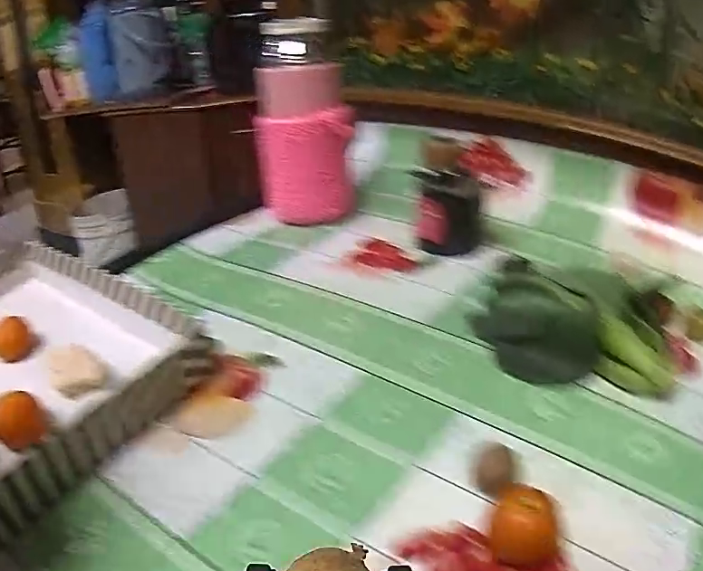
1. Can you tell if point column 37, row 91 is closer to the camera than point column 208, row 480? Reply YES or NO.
NO
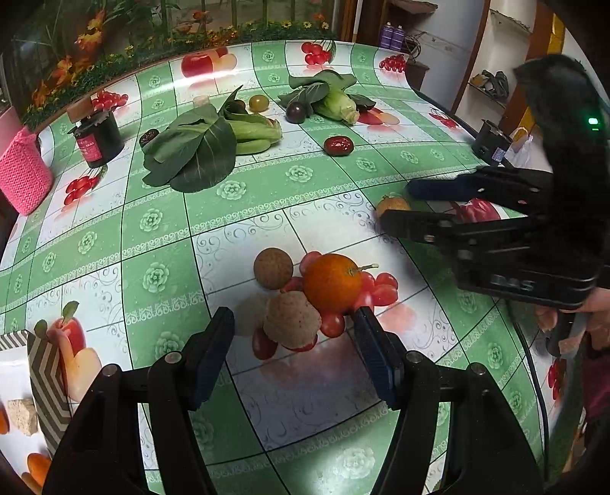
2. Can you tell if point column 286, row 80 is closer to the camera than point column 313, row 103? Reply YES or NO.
NO
